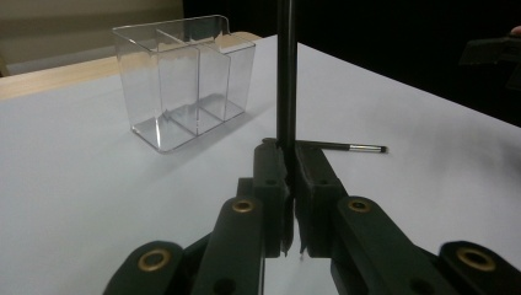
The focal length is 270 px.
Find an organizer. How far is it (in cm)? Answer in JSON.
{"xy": [184, 62], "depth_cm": 21.7}
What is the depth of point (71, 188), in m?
0.208
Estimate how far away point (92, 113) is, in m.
0.284
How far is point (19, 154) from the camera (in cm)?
22.6
